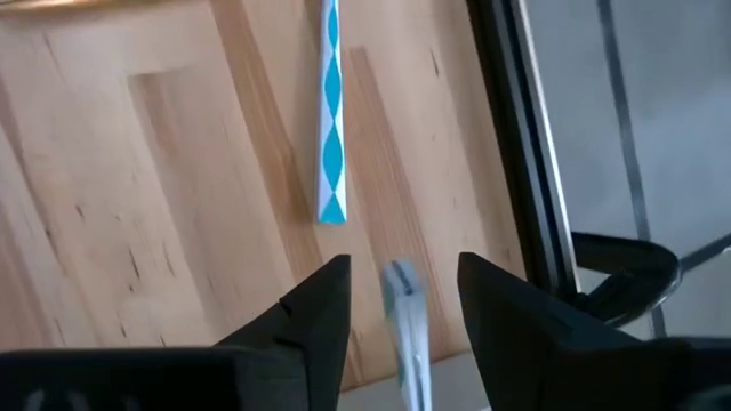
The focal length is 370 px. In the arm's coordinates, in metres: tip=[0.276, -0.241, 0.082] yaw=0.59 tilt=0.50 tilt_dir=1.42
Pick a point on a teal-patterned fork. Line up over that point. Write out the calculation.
Teal-patterned fork: pixel (331, 159)
Spot straight below the gripper: (332, 241)
Gap right in the picture ≈ -0.002 m
Gap up in the picture ≈ 0.041 m
Picture right, in the arm's axes = (cos(yaw), sin(yaw)) = (cos(0.59), sin(0.59)) = (0.831, 0.556)
Picture up, in the arm's axes = (-sin(yaw), cos(yaw)) = (-0.556, 0.831)
Move = gap right × picture right + gap up × picture up = -0.002 × (0.831, 0.556) + 0.041 × (-0.556, 0.831) = (-0.024, 0.033) m
Goal = tip + move = (0.276, -0.241) + (-0.024, 0.033) = (0.252, -0.208) m
Length of the move = √((-0.024)² + 0.033²) = 0.041 m
Lined up already (within 0.02 m)? 0.041 ≥ 0.02, so no
